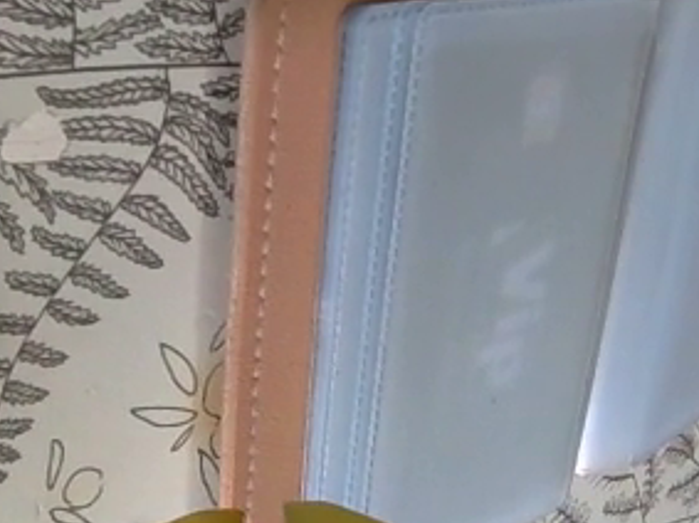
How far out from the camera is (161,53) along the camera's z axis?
10.7 cm

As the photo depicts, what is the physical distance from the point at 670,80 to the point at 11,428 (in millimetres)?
118

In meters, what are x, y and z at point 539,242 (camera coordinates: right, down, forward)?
(0.029, -0.003, 0.153)

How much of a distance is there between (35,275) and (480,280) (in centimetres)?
6.8

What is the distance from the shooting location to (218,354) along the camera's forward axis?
130 mm

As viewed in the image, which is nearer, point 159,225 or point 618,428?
point 159,225

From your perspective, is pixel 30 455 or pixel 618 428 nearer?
pixel 30 455

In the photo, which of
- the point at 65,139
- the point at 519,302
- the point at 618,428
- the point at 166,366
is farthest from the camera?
the point at 618,428

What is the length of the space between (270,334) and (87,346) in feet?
0.080

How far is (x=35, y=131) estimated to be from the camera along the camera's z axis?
10.0 centimetres

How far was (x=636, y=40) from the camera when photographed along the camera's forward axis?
151 mm

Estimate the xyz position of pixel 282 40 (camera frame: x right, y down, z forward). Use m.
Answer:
(-0.008, -0.026, 0.111)

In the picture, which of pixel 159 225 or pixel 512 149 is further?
pixel 512 149

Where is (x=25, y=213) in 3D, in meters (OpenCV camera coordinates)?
(-0.035, -0.005, 0.102)

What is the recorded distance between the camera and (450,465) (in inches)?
6.25

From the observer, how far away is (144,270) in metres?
0.116

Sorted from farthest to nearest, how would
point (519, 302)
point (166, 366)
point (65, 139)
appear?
point (519, 302)
point (166, 366)
point (65, 139)

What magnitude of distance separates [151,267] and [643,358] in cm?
11.0

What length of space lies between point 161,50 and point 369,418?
0.063m

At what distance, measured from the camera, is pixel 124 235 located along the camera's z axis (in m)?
0.113

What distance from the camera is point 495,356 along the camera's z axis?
15.6cm

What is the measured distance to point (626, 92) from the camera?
0.506 ft

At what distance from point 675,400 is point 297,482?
0.335 feet
